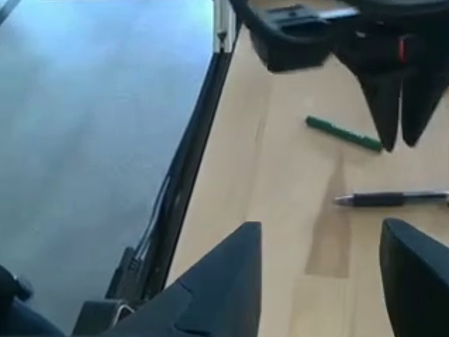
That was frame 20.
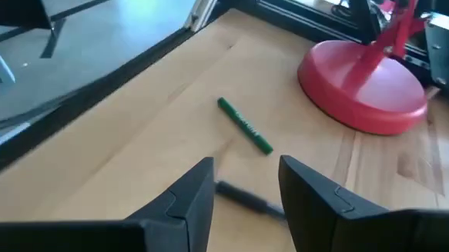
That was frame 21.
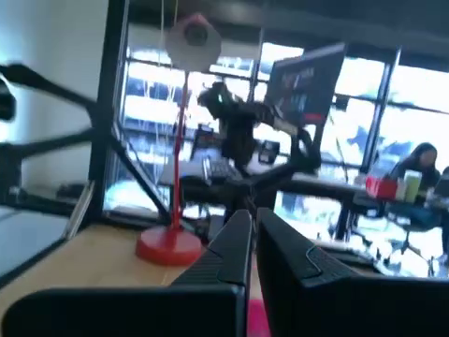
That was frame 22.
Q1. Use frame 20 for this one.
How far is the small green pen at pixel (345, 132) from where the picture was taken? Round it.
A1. approximately 39 cm

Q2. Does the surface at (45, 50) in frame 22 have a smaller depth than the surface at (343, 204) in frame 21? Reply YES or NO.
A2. NO

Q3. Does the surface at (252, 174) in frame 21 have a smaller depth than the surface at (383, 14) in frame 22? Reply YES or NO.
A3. YES

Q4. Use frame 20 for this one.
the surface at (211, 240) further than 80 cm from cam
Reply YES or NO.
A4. NO

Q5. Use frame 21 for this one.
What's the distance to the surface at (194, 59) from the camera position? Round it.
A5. approximately 29 cm

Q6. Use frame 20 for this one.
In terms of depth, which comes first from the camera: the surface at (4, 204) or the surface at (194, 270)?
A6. the surface at (194, 270)

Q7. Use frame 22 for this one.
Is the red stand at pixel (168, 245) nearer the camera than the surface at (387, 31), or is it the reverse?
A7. the red stand at pixel (168, 245)

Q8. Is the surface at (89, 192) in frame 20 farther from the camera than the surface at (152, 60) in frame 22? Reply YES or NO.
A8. NO

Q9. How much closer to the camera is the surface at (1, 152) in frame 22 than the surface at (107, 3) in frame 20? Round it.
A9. 130 cm

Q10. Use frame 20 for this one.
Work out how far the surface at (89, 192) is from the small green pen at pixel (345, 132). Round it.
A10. approximately 114 cm

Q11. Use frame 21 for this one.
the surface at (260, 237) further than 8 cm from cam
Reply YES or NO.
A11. YES

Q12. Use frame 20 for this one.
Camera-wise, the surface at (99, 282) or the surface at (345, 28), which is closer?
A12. the surface at (345, 28)

